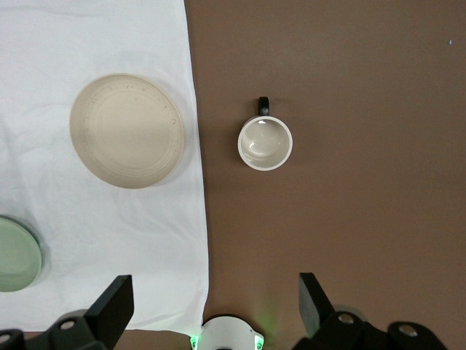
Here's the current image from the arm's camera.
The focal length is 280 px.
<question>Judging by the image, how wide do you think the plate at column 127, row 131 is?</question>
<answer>226 millimetres</answer>
